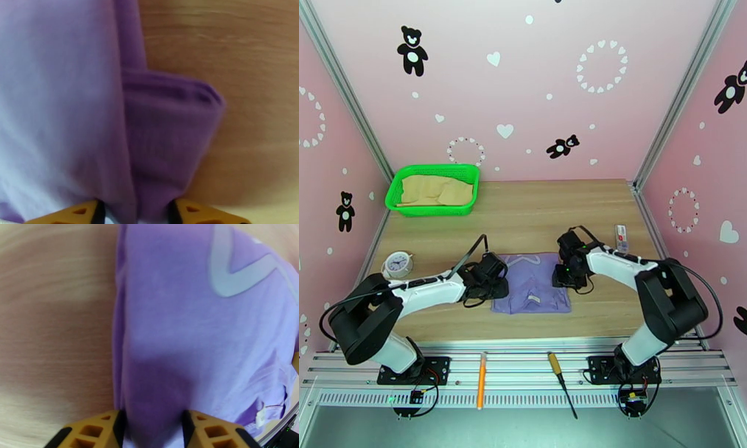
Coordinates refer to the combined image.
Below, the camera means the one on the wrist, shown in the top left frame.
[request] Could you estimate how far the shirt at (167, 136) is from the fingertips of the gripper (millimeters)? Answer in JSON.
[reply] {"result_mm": 42}
